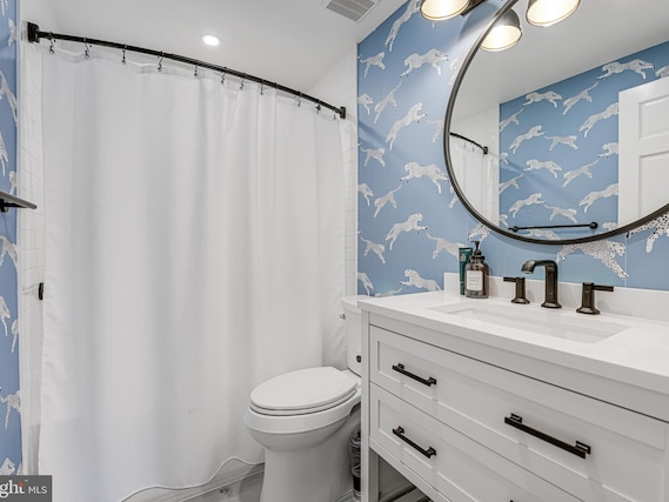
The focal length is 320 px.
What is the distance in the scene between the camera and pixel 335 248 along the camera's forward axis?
2044 millimetres

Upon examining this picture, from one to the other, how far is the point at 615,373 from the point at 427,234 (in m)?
1.05

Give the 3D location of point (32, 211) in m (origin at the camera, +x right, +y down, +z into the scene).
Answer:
(-1.26, -0.17, 1.40)

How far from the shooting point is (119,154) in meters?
1.45

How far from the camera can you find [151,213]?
1509 mm

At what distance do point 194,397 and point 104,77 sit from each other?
4.86 feet

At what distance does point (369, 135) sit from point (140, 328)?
156cm

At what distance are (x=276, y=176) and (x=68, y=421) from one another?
142 centimetres

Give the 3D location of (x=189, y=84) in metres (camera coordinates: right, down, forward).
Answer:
(-0.69, -0.80, 1.58)

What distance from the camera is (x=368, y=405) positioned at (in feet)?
3.86

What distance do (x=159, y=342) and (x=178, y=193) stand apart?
2.29 ft

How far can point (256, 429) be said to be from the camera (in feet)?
4.31

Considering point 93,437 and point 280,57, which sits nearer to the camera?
point 93,437

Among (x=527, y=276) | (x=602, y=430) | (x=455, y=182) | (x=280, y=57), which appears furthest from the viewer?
(x=280, y=57)

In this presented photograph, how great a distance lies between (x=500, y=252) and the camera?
4.12ft

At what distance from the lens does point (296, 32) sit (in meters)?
1.86

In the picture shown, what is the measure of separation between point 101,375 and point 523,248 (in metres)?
1.79

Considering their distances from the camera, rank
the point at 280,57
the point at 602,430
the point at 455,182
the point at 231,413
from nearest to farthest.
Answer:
the point at 602,430 → the point at 455,182 → the point at 231,413 → the point at 280,57

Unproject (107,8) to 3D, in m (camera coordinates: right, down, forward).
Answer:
(-1.16, -1.24, 1.70)

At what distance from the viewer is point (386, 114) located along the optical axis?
5.87 ft

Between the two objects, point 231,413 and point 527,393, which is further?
point 231,413

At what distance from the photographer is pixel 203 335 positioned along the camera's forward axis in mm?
1587

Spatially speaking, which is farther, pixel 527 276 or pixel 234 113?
pixel 234 113
